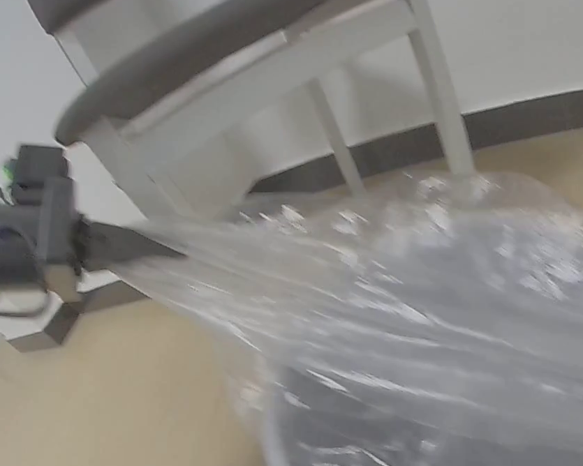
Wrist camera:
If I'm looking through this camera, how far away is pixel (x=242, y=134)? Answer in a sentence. The distance between the lens and pixel (x=242, y=134) is 38.0 in.
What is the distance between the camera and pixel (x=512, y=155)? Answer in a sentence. Seen from the camera, pixel (x=512, y=155) lies at a depth of 27.2 in.
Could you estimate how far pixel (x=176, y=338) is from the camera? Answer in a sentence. Looking through the camera, pixel (x=176, y=338) is about 32.0 in away.
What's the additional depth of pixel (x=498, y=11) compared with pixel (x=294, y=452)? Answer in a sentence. The front-to-back separation from pixel (x=294, y=452) back to pixel (x=498, y=11) is 16.5 in.
